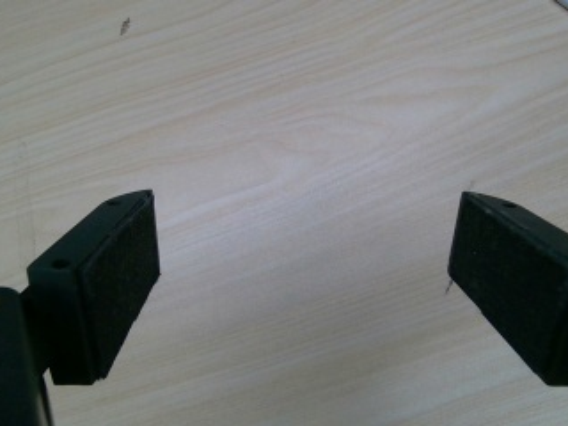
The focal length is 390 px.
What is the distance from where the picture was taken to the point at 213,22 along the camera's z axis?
0.838 feet

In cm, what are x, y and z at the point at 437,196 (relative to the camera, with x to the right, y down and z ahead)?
(7.6, -0.8, 19.3)

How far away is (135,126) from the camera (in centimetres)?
23.3

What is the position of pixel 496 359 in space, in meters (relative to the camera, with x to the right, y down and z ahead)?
(0.090, 0.062, 0.164)

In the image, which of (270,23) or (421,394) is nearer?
(421,394)

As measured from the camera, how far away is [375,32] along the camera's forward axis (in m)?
0.235

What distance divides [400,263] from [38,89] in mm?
255

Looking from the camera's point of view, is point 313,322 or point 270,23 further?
point 270,23

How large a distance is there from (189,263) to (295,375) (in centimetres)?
7.6

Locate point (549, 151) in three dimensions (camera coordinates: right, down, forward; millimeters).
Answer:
(133, -31, 194)

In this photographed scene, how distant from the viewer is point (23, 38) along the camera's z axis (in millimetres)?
275

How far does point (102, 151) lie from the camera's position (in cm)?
22.9

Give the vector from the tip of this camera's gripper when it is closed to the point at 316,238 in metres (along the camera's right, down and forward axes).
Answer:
(0.008, 0.011, 0.082)

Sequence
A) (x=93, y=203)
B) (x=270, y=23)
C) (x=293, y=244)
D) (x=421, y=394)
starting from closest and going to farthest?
(x=421, y=394) → (x=293, y=244) → (x=93, y=203) → (x=270, y=23)

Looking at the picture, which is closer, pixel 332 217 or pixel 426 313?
pixel 426 313

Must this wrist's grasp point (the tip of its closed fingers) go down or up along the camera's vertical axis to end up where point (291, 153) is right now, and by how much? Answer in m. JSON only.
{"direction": "up", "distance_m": 0.035}

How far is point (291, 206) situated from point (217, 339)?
0.075 m

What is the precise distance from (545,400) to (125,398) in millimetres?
182

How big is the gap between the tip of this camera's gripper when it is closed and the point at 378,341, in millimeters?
89

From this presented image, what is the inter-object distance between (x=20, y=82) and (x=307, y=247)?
23.0 cm

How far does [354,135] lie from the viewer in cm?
21.1

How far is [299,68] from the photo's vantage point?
232mm

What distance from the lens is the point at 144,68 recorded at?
0.249 meters

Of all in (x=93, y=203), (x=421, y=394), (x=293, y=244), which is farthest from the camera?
(x=93, y=203)

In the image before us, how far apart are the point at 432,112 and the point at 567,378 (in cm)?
16.2

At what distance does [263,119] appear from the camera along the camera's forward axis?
22.3 centimetres

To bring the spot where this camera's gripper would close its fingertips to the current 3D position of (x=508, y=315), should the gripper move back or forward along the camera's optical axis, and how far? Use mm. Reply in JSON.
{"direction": "back", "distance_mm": 25}
